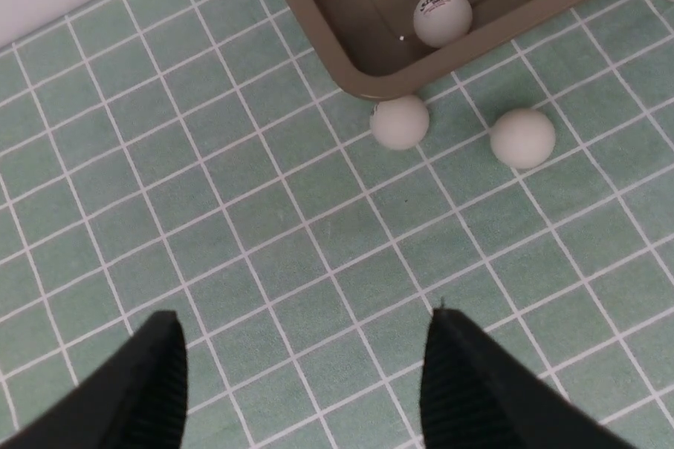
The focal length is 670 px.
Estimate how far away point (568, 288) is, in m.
0.435
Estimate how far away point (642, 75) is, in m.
0.464
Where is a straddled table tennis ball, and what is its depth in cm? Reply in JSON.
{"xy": [521, 132], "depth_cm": 43.0}
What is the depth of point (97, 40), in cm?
53.3
